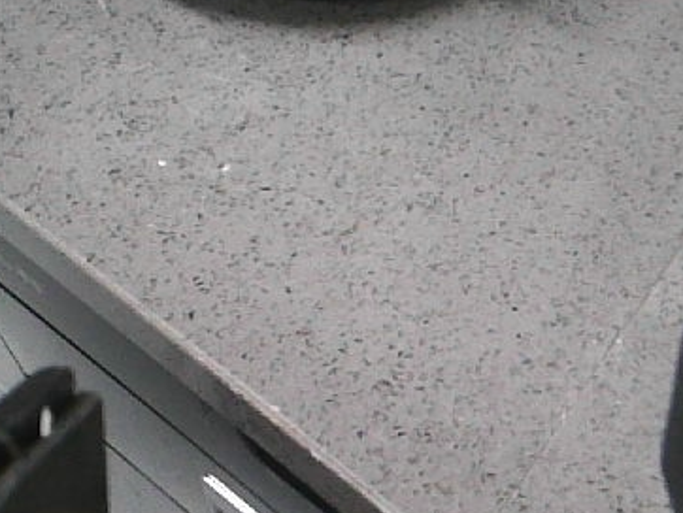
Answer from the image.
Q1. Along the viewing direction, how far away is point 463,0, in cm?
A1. 41.2 cm

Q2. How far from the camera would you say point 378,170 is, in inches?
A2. 14.3 in

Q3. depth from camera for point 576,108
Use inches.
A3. 15.0 in

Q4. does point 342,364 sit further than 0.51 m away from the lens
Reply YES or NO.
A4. NO

